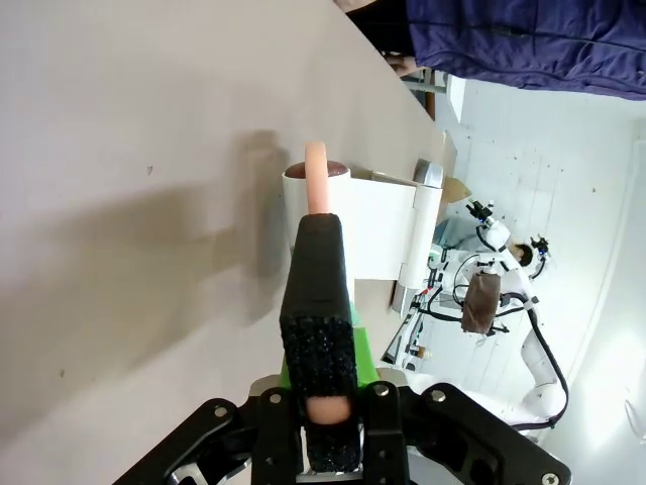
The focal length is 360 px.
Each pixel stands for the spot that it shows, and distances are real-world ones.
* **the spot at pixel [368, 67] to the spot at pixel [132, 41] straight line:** 30.2 cm
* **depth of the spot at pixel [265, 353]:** 29.7 cm
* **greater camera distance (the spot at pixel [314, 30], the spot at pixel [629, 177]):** the spot at pixel [629, 177]
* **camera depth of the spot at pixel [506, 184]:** 310.6 cm
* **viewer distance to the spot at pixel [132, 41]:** 11.2 cm
